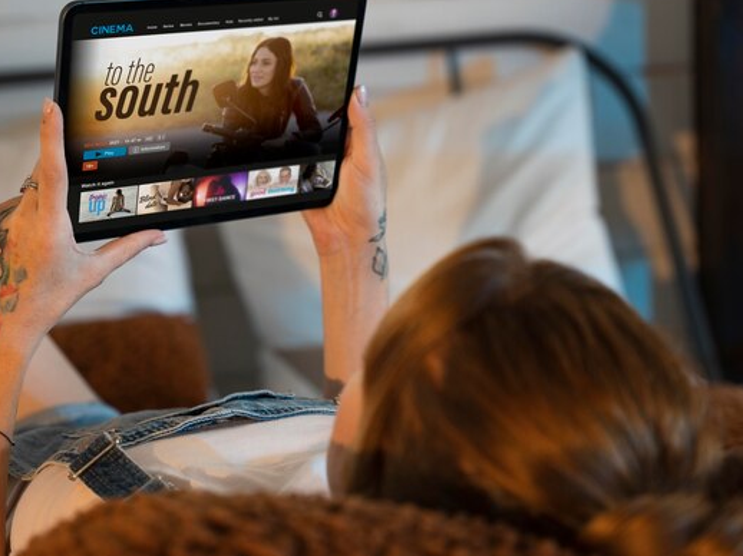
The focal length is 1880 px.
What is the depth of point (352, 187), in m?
1.63
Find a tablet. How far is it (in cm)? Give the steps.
Pixel: (204, 106)
Opposite edges: (66, 146), (356, 58)
Span in pixels = sqrt((356 - 66)**2 + (146 - 58)**2) = 303 px
Real span ~ 24.5 cm
Depth = focal length * real span / span in pixels = 1880 * 24.5 / 303 = 152.0 cm
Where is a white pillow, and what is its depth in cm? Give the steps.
Pixel: (449, 194)
Opposite edges: (240, 288), (590, 128)
Span in pixels = sqrt((590 - 240)**2 + (288 - 128)**2) = 385 px
Real span ~ 46.2 cm
Depth = focal length * real span / span in pixels = 1880 * 46.2 / 385 = 225.6 cm
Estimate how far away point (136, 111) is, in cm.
149.4
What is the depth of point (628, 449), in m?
1.15
